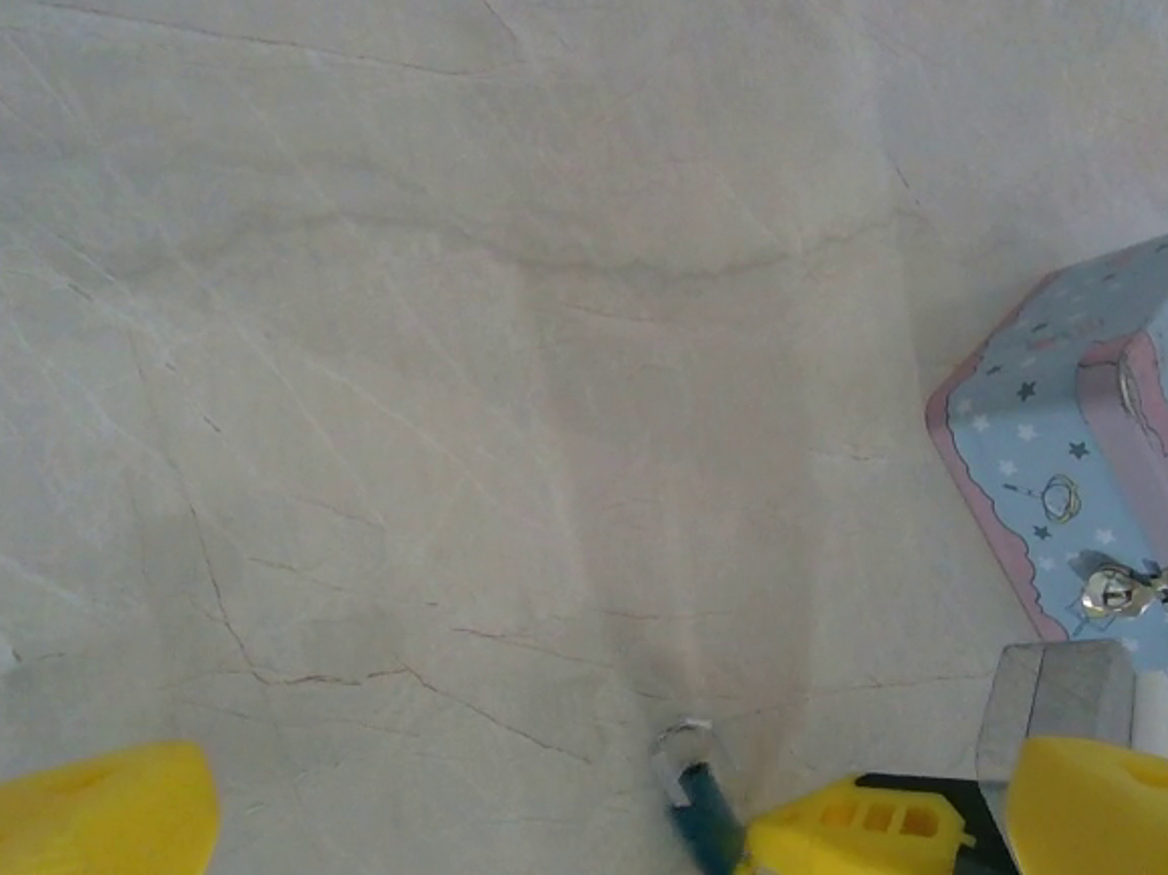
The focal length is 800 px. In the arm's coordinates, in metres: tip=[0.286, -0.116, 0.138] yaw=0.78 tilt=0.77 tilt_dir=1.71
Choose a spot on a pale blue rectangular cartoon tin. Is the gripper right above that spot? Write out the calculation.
Pale blue rectangular cartoon tin: at (1096, 434)
Going straight down, the gripper lands at: (364, 686)
Error right in the picture ≈ 0.208 m
Error up in the picture ≈ 0.070 m
Picture right, in the arm's axes = (cos(yaw), sin(yaw)) = (cos(0.78), sin(0.78)) = (0.711, 0.703)
Picture up, in the arm's axes = (-sin(yaw), cos(yaw)) = (-0.703, 0.711)
Move = error right × picture right + error up × picture up = 0.208 × (0.711, 0.703) + 0.070 × (-0.703, 0.711) = (0.099, 0.196) m
Target = tip + move = (0.286, -0.116) + (0.099, 0.196) = (0.385, 0.080) m
Length of the move = √(0.099² + 0.196²) = 0.220 m
Lined up (within 0.02 m)? 0.220 ≥ 0.02, so no
